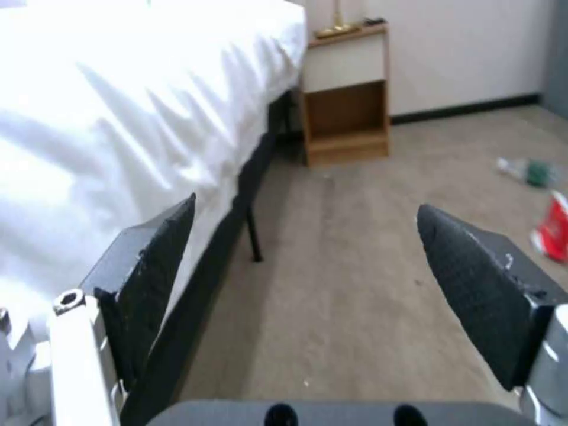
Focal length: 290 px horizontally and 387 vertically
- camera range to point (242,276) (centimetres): 94.0
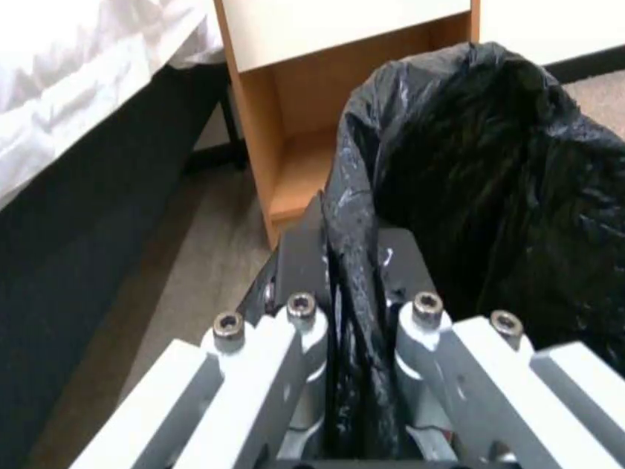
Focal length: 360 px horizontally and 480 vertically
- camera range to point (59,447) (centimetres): 54.3
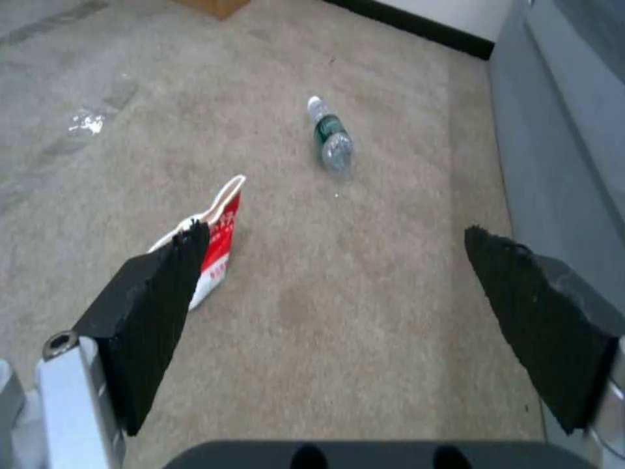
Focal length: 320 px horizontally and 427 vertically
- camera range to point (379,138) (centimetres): 70.8
